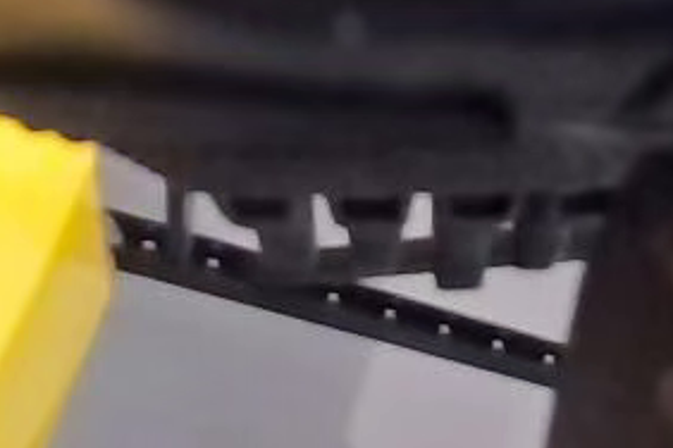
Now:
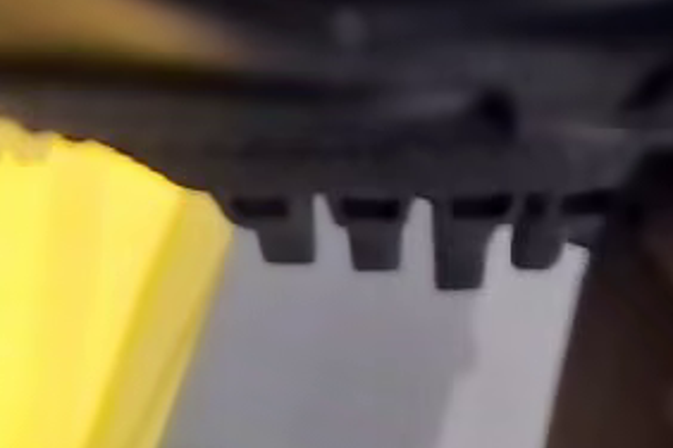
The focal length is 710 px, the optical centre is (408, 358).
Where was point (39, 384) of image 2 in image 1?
out of view
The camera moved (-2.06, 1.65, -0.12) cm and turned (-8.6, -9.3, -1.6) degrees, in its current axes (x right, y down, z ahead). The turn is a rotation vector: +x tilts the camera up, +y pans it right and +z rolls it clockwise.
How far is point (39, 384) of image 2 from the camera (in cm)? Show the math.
Match in image 1: out of view, so can't triangulate
Depth by eye ≈ 28.1 cm
